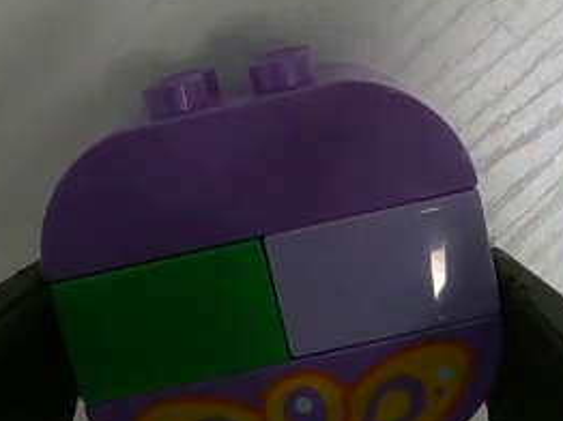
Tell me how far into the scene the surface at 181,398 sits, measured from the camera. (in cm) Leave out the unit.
12.5
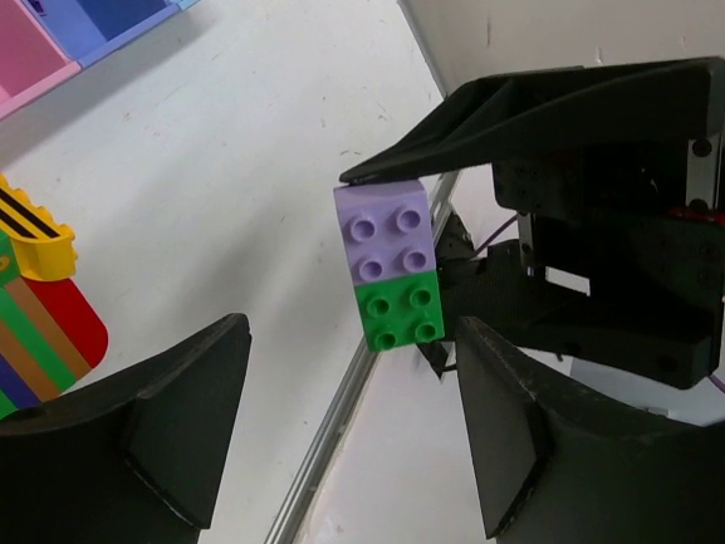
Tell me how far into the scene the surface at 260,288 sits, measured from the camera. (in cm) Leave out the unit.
41.6
